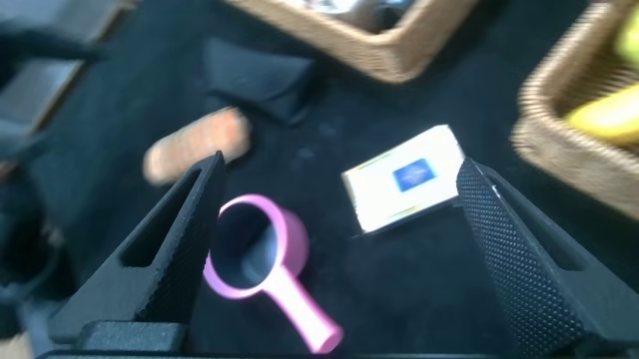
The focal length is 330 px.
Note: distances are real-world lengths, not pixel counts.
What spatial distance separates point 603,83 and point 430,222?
165mm

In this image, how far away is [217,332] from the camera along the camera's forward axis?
13.26 inches

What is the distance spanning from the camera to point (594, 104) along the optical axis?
21.3 cm

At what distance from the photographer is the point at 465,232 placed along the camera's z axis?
0.259 metres

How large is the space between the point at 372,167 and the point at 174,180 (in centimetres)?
25.3

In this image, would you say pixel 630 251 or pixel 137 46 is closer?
pixel 630 251

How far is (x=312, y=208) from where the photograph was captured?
32.7 cm

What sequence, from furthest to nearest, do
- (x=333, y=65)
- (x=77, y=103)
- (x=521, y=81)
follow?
1. (x=77, y=103)
2. (x=333, y=65)
3. (x=521, y=81)

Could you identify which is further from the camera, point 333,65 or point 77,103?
point 77,103

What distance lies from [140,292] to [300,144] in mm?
290

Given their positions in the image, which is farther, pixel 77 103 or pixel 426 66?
pixel 77 103

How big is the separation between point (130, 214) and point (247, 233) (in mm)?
219

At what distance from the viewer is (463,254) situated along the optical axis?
25.6 cm

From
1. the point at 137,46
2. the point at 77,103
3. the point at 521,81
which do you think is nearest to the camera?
the point at 521,81

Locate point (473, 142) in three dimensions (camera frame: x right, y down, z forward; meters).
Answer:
(0.134, -0.035, 0.276)

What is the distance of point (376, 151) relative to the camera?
1.025 ft

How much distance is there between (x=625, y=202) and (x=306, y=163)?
25.5 cm

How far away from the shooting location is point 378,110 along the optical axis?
0.323 m

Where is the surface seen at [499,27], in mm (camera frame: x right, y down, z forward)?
(166, -141, 292)

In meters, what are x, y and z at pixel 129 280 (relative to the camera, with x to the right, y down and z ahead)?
(-0.044, 0.023, 0.075)

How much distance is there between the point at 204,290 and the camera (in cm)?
35.9

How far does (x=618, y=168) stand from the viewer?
0.180 metres

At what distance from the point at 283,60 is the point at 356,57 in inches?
3.17
